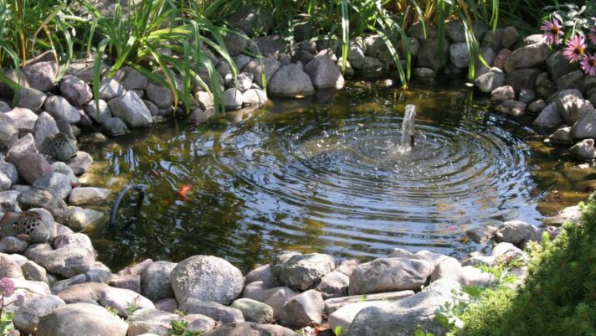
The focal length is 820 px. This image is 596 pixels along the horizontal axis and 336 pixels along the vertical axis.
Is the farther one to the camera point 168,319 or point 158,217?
point 158,217

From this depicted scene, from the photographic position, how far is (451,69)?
24.8 ft

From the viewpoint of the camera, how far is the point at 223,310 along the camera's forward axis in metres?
3.30

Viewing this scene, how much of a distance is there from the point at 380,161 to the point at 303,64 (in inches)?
74.0

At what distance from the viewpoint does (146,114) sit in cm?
618

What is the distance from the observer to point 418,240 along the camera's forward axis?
4.47m

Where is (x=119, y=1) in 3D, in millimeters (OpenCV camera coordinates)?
(-1384, -1290, 6438)

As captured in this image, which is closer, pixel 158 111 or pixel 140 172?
pixel 140 172

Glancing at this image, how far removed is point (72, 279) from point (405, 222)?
6.12 ft

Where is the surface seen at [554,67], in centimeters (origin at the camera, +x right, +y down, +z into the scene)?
(216, -85, 689)

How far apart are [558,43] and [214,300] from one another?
15.0 feet

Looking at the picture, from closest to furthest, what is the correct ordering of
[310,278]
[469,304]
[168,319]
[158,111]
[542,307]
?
[542,307] < [469,304] < [168,319] < [310,278] < [158,111]

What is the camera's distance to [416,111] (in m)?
6.57

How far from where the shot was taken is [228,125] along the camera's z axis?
6.20 m

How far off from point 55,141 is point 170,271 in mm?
1936

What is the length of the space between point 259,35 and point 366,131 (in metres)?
1.70

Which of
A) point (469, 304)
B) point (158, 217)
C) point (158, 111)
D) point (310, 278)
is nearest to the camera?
point (469, 304)

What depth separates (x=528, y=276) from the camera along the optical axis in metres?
1.96

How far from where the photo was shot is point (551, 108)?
21.1ft

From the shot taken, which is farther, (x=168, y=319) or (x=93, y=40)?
(x=93, y=40)

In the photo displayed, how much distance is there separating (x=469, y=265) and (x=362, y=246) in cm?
64

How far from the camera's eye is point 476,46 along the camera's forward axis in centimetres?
704

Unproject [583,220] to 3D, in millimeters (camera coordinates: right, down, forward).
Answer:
(644, 119, 1831)
